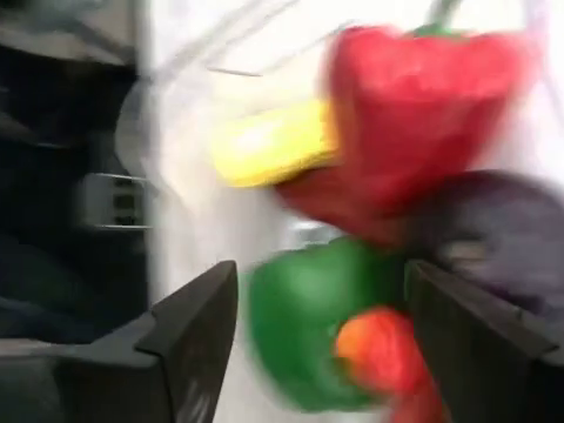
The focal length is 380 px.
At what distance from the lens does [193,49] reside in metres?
0.331

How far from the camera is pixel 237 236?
292mm

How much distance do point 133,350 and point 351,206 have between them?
11.6 cm

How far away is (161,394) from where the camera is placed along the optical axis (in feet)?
0.196

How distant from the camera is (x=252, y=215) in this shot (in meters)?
0.285

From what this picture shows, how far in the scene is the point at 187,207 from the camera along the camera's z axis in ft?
1.075

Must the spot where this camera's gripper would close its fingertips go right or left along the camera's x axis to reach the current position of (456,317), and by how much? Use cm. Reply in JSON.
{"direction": "right", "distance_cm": 2.5}

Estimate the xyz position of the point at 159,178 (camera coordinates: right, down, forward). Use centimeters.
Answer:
(-11.1, -3.0, 34.6)

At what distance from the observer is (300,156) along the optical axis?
168 millimetres

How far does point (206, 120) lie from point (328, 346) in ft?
0.733

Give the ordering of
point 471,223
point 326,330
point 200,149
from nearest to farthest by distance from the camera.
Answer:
point 471,223
point 326,330
point 200,149

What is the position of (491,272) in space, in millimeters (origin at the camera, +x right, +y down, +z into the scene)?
(65, 19, 117)

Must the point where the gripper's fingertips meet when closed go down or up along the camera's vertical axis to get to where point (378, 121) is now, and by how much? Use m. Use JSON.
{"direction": "up", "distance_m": 0.050}

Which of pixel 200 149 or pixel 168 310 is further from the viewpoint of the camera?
pixel 200 149

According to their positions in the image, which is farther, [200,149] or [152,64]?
[152,64]

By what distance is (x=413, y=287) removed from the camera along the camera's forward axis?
0.326ft

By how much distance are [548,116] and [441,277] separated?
0.140 meters

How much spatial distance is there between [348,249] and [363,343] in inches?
1.51

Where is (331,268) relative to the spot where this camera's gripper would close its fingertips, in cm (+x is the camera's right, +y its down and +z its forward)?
(0.9, 0.4, 5.0)

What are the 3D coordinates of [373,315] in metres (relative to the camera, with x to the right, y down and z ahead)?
(0.035, 0.040, 0.148)

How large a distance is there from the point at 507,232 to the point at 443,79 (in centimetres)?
5.3

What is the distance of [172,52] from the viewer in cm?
34.8

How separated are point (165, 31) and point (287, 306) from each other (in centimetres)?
30.5

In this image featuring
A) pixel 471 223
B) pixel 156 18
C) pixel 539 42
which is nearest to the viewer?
pixel 471 223

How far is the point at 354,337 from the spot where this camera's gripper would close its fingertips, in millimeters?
50

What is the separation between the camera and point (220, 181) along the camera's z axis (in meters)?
0.305

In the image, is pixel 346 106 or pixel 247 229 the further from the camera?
pixel 247 229
